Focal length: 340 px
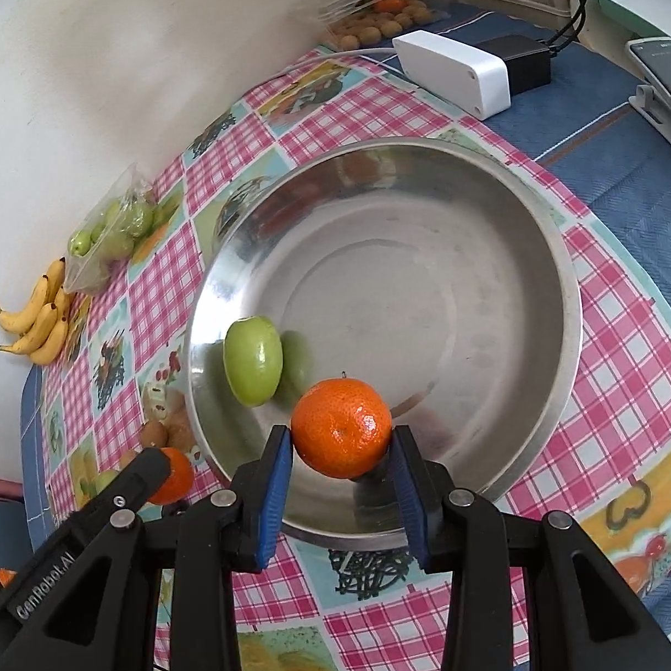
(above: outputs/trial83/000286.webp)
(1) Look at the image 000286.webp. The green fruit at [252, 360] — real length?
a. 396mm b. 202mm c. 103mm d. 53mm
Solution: d
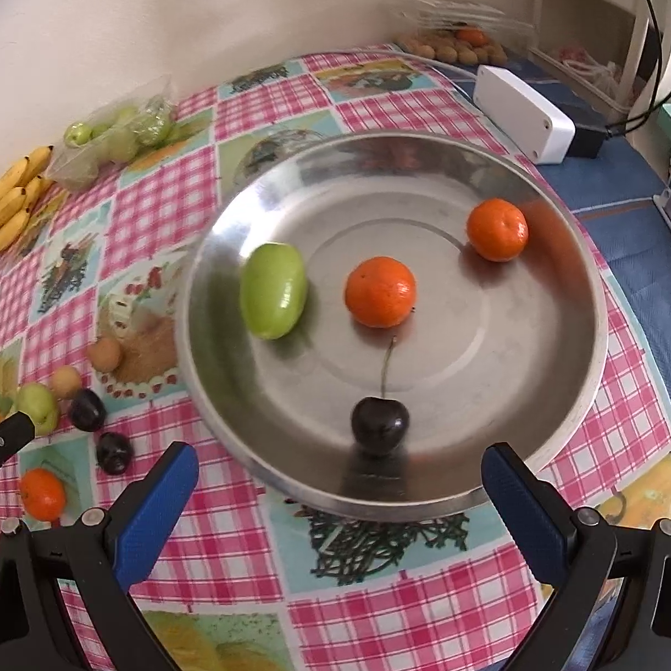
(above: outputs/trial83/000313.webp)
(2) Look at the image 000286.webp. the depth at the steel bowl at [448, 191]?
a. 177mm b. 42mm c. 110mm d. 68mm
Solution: a
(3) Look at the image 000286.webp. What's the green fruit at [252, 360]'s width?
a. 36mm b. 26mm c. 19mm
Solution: a
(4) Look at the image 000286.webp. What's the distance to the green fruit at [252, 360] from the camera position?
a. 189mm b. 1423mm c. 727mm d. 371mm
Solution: a
